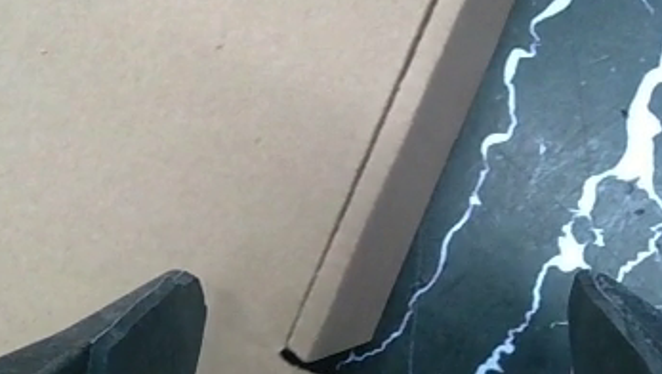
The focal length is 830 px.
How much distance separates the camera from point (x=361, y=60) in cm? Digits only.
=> 16.9
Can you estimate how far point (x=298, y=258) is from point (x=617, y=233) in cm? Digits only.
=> 9.1
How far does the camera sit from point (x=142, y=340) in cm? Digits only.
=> 12.1
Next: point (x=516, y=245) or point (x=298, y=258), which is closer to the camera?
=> point (x=298, y=258)
